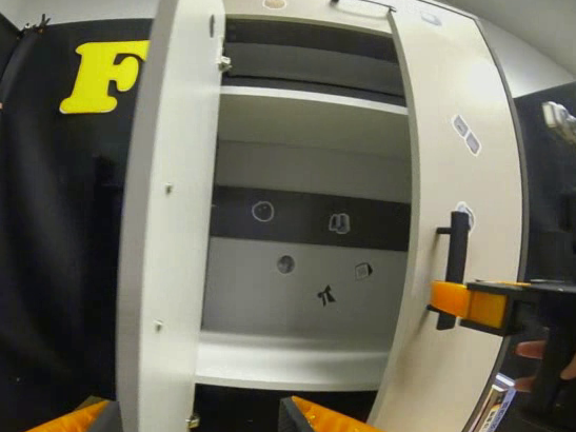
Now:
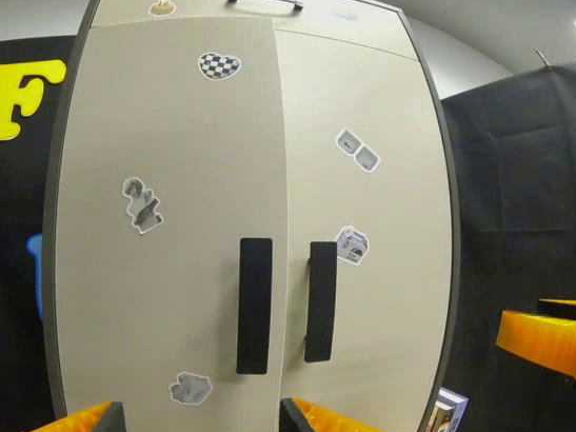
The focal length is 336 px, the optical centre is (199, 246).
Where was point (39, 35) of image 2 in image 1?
[124, 17]
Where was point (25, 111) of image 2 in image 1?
[121, 86]
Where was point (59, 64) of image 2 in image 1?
[147, 45]
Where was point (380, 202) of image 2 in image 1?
[466, 187]
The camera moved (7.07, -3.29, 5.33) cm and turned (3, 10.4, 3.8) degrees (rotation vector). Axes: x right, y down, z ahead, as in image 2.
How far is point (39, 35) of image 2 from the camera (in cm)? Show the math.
In image 1: (124, 17)
Lens distortion: too large to triangulate
Depth ≈ 83.2 cm
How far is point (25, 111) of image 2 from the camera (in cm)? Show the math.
In image 1: (121, 86)
Lens distortion: too large to triangulate
Depth ≈ 81.4 cm
